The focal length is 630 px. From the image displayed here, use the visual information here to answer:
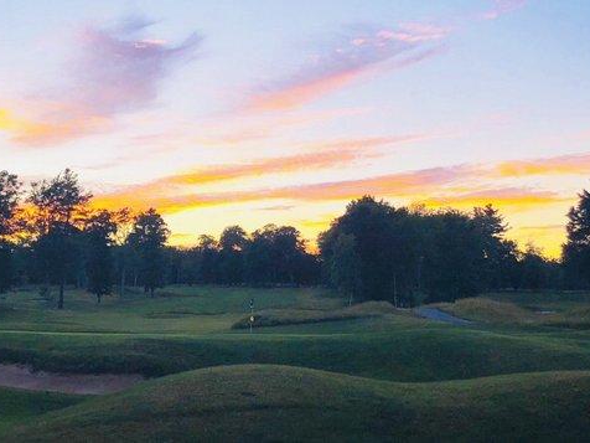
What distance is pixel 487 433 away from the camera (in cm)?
2211

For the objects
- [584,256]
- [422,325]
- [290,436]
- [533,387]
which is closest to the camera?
[290,436]

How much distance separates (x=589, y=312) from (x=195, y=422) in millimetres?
63319

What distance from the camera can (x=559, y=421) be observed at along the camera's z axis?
74.0 feet

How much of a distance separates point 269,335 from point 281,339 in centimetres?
356

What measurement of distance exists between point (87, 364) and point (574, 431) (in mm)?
25411

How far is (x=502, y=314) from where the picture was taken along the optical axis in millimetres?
76207

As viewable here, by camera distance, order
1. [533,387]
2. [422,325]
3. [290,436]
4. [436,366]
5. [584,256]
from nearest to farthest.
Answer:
1. [290,436]
2. [533,387]
3. [436,366]
4. [422,325]
5. [584,256]

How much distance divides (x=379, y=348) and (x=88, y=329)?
2792cm

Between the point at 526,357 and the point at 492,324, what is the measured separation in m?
26.5

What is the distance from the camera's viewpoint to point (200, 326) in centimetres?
6583

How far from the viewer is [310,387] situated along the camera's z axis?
84.8 feet

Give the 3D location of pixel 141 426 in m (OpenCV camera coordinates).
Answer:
(-5.36, 7.17, 22.31)

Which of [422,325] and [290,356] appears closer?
[290,356]

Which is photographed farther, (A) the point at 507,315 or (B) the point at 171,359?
(A) the point at 507,315

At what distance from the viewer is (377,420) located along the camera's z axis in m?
23.2

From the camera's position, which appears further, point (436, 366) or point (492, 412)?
point (436, 366)

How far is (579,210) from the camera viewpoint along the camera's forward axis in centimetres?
7649

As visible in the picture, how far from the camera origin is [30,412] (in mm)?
30608

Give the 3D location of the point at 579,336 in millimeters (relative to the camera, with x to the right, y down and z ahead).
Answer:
(22750, 9226, 49659)

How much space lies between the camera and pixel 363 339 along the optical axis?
131ft

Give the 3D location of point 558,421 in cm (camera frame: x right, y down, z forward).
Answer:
(955, 724, 2255)

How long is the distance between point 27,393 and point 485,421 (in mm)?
23135
